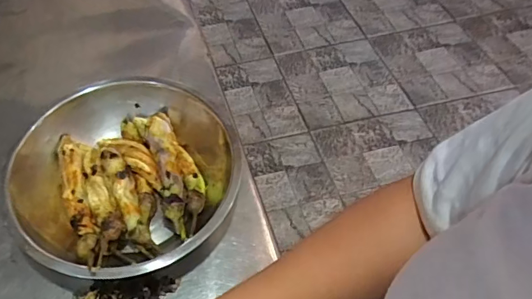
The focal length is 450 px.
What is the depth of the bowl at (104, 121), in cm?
50.6
